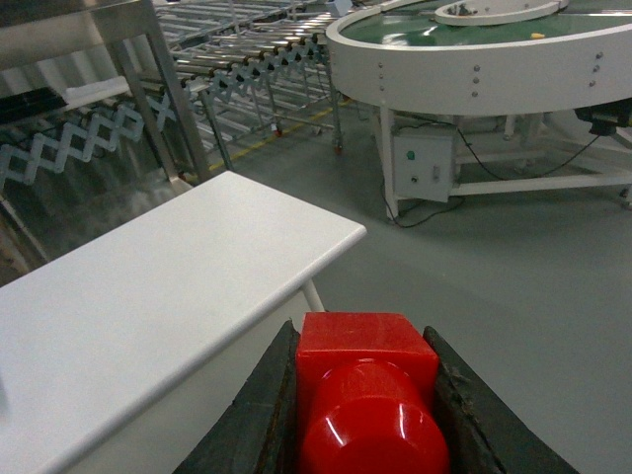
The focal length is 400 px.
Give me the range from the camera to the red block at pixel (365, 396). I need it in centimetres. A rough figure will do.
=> The depth is 7 cm.
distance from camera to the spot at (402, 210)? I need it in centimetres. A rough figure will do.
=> Looks like 210 cm.
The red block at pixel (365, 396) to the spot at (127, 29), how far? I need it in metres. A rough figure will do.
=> The distance is about 1.29 m.
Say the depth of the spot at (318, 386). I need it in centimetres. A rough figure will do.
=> That's 8 cm.
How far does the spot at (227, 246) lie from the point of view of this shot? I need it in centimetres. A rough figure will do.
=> It's 77 cm away.
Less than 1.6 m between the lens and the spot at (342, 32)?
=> no
